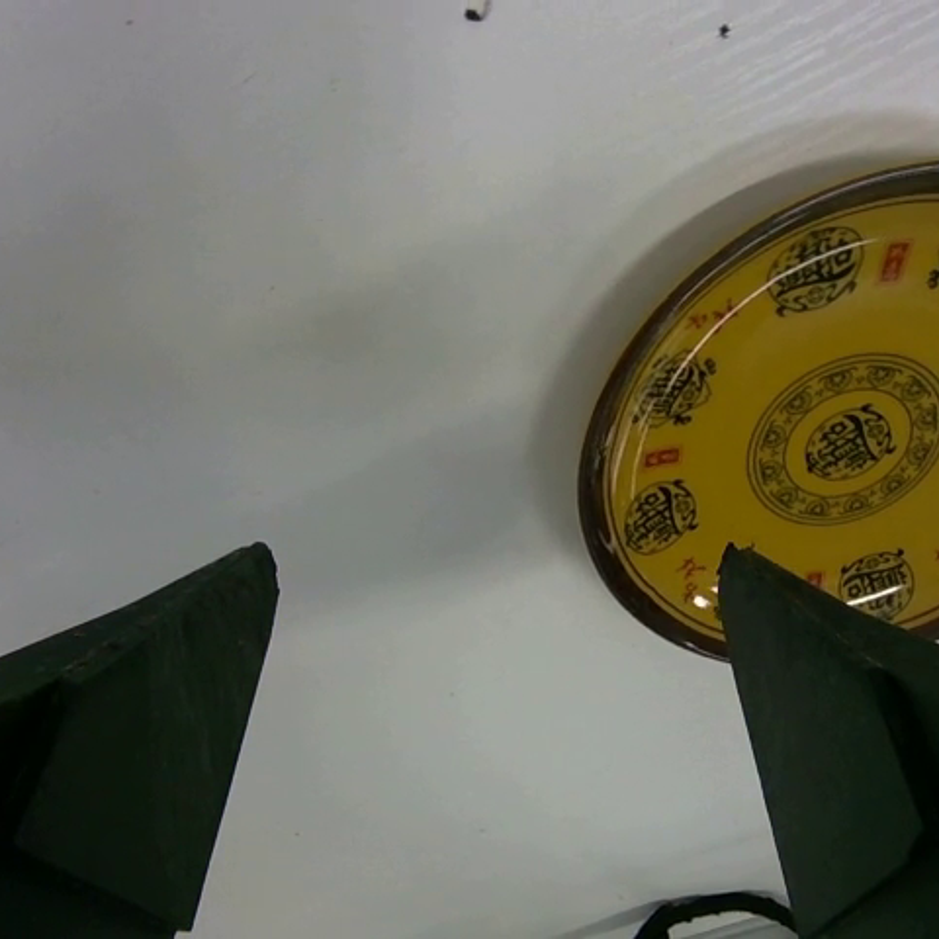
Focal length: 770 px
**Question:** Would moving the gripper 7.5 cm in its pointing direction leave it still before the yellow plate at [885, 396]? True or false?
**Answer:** False

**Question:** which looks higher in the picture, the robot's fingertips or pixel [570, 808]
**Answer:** The robot's fingertips

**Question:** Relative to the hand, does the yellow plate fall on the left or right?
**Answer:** Right

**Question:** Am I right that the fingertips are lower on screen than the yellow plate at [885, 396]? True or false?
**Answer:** True

